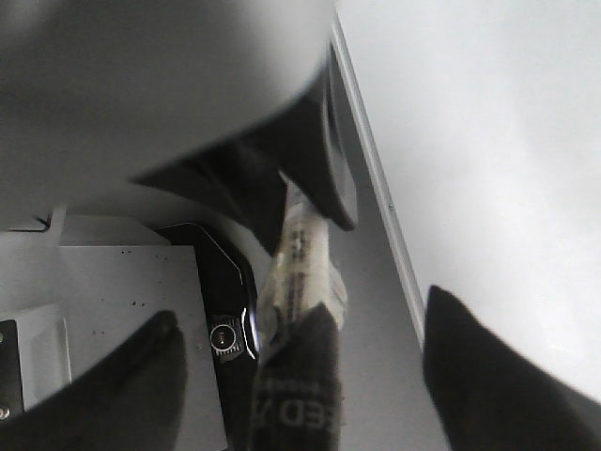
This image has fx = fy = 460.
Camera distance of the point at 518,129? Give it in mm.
337

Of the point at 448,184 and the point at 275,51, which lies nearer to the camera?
point at 275,51

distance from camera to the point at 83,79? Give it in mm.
80

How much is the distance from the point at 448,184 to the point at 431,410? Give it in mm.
323

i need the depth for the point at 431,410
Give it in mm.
86

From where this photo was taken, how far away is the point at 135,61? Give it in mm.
78

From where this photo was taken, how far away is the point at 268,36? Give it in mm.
80

